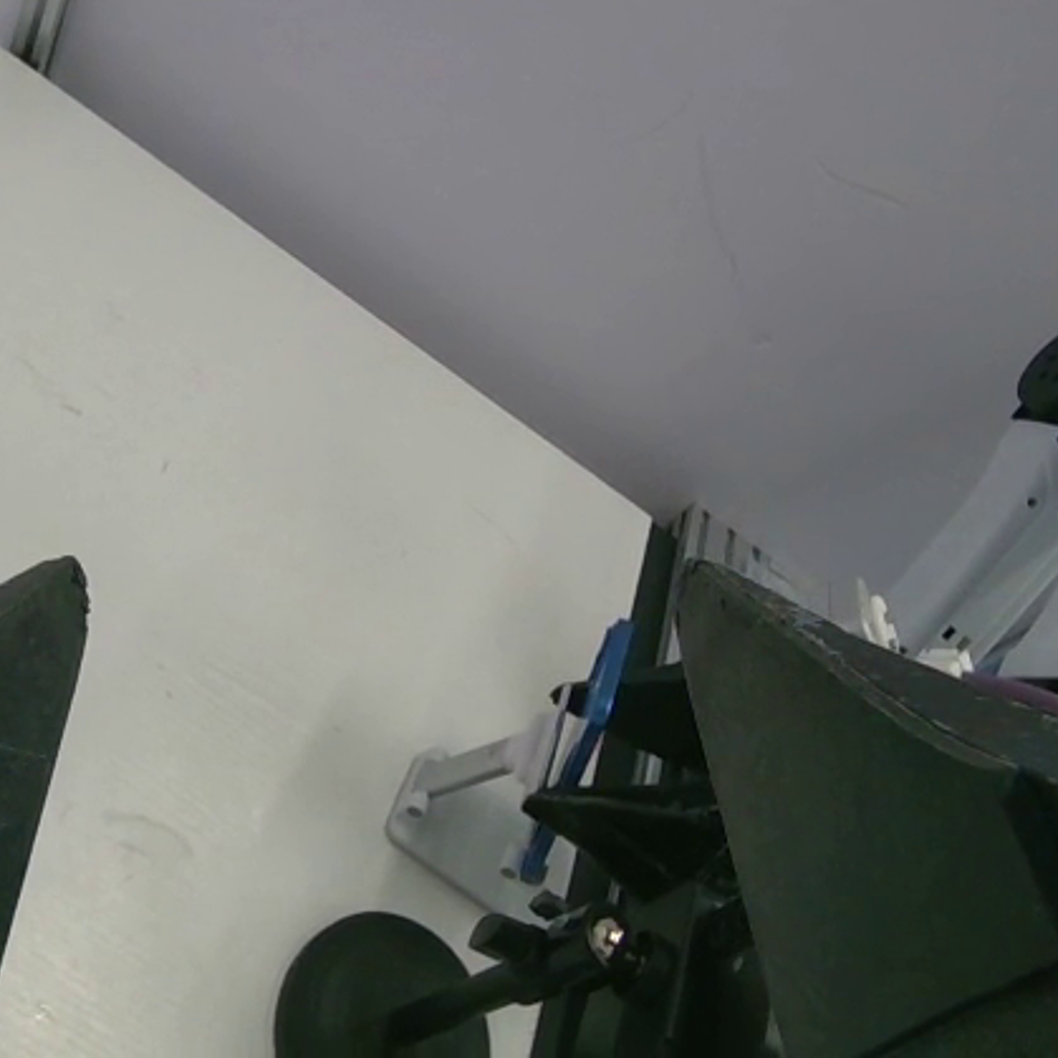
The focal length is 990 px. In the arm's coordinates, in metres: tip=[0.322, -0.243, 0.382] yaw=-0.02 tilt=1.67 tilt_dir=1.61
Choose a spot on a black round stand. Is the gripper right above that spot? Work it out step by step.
Black round stand: pixel (374, 963)
Where the gripper would land: left of the picture
Offset right in the picture ≈ 0.185 m
Offset up in the picture ≈ 0.083 m
Picture right, in the arm's axes = (cos(yaw), sin(yaw)) = (cos(-0.02), sin(-0.02)) = (1.000, -0.020)
Picture up, in the arm's axes = (-sin(yaw), cos(yaw)) = (0.020, 1.000)
Move = offset right * picture right + offset up * picture up = 0.185 * (1.000, -0.020) + 0.083 * (0.020, 1.000) = (0.187, 0.079) m
New position = tip + move = (0.322, -0.243) + (0.187, 0.079) = (0.509, -0.164) m
Length of the move = sqrt(0.187^2 + 0.079^2) = 0.203 m
Lined up (within 0.02 m)? 0.203 >= 0.02, so no
